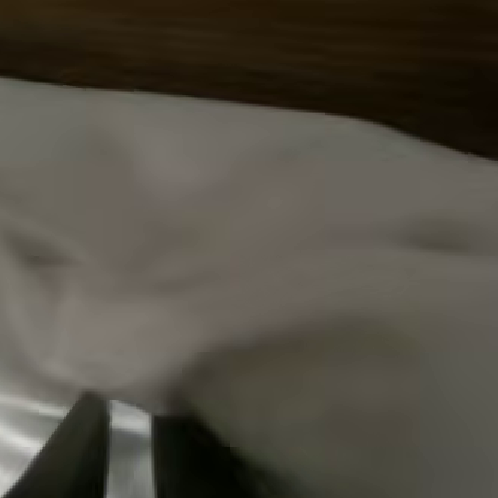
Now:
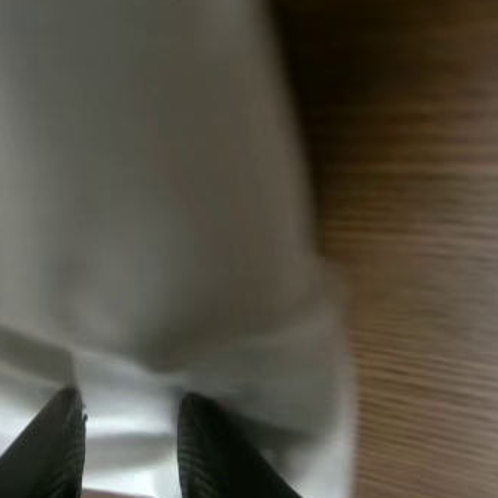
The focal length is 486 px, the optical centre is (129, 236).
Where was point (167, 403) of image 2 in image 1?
out of view
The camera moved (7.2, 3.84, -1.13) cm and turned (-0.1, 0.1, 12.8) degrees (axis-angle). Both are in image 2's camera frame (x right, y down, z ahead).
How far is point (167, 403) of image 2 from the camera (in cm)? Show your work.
Match in image 1: out of view, so can't triangulate
Estimated depth ≈ 12.1 cm
